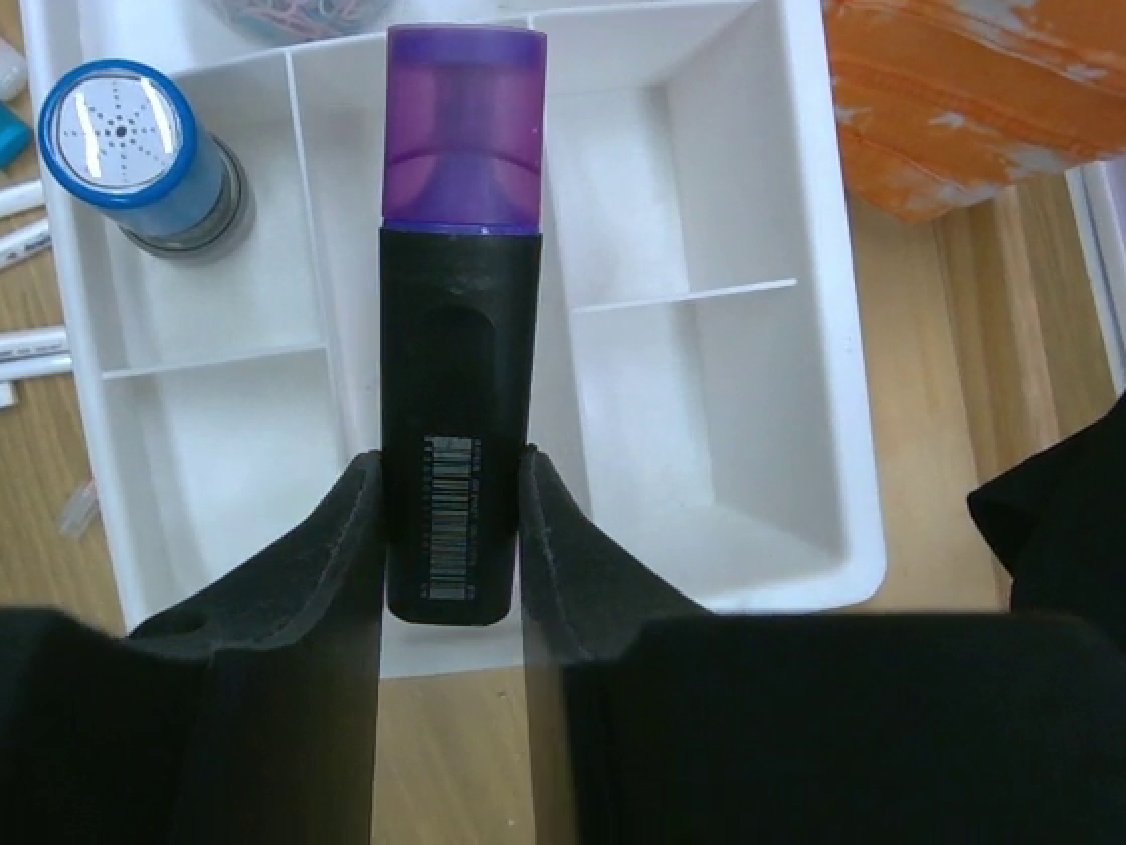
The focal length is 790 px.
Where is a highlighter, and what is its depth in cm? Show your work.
Pixel: (463, 383)
Endpoints: (452, 625), (465, 29)
Size in pixels = sqrt((465 - 452)^2 + (625 - 29)^2) = 596 px
Real size ≈ 10.0 cm
Distance from the camera = focal length * real size / size in pixels = 790 * 10.0 / 596 = 13.3 cm
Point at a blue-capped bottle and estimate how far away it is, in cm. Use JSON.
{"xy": [127, 151], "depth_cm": 14.2}
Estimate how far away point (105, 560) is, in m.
0.39
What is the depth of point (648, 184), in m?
0.22
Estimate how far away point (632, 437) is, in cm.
21.9
